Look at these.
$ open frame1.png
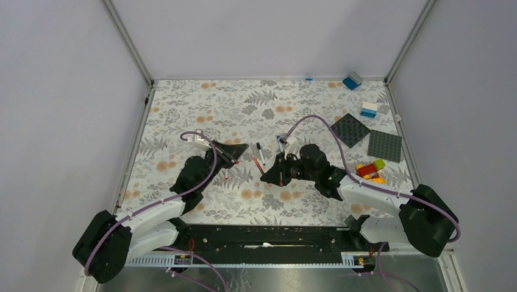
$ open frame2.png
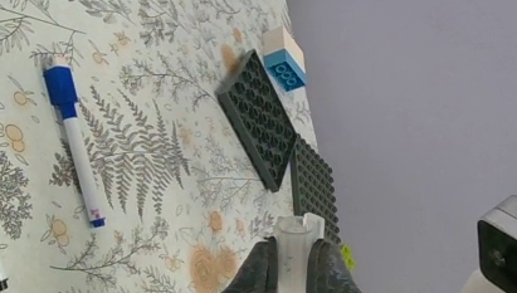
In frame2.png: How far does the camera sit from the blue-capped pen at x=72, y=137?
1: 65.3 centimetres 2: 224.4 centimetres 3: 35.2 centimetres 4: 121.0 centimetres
3
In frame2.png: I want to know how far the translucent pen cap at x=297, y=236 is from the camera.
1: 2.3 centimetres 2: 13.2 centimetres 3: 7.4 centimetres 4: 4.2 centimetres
2
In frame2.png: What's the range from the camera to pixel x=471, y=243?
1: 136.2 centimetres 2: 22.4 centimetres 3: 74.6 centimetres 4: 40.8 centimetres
3
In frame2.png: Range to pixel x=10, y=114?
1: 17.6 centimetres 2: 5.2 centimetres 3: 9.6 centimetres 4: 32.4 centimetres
4
